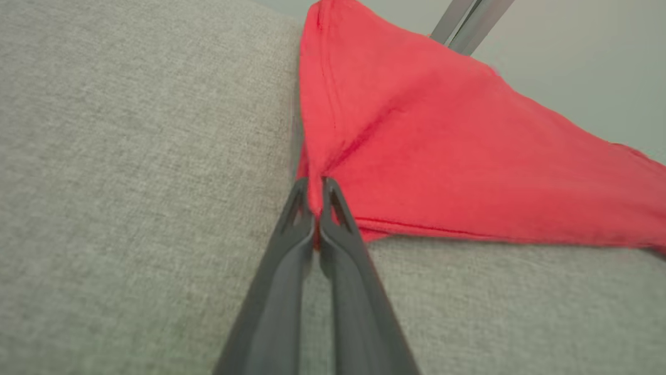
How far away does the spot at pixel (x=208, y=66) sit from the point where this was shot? 14.6 cm
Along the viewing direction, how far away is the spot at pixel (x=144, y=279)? 8.7 cm
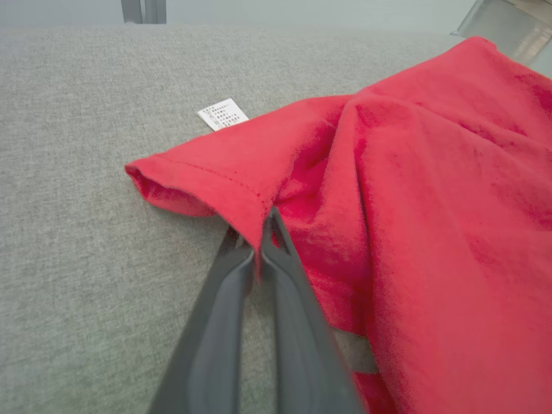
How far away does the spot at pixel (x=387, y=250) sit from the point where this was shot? 11.6 cm
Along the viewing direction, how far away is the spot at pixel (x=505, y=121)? 24.7 cm
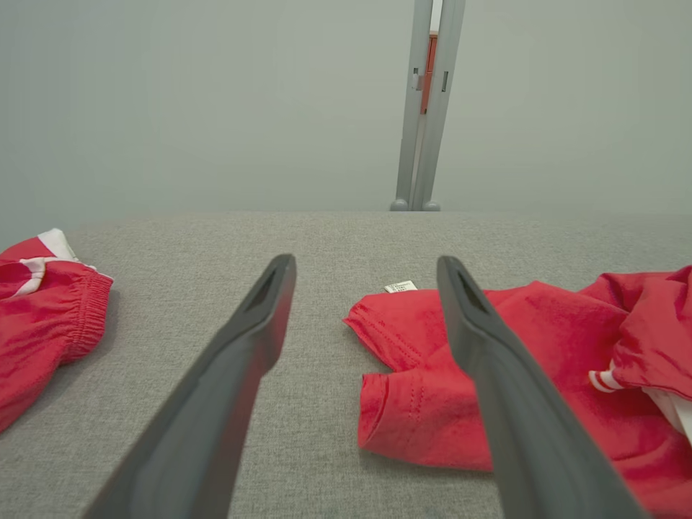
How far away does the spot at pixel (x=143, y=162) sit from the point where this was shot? 69.1 cm
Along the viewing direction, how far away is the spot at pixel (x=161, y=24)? 56.2 cm
